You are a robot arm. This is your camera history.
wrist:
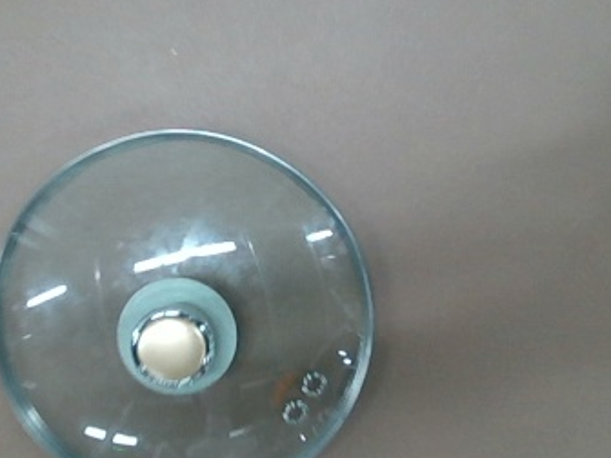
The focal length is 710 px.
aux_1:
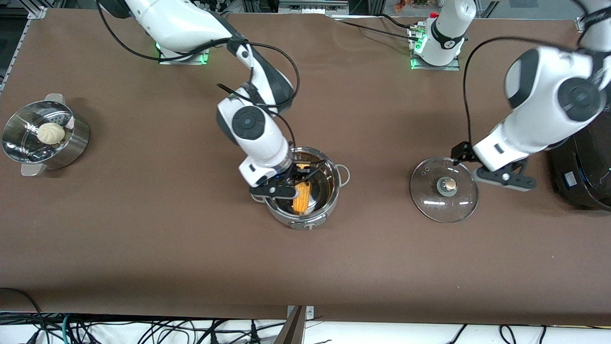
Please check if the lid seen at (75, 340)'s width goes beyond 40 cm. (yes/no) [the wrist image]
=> no
